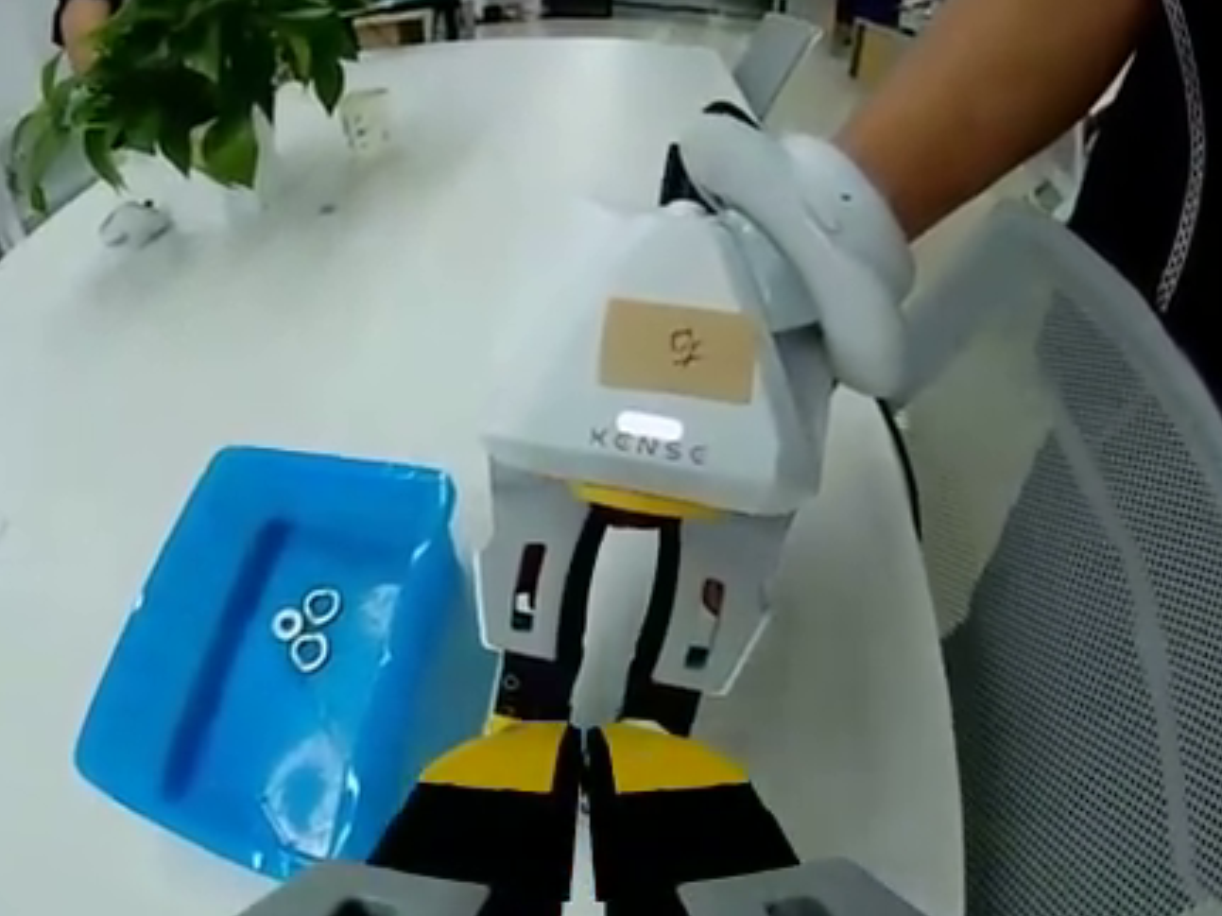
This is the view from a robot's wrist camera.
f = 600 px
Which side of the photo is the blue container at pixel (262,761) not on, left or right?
right
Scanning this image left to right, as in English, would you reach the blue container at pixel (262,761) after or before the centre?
before
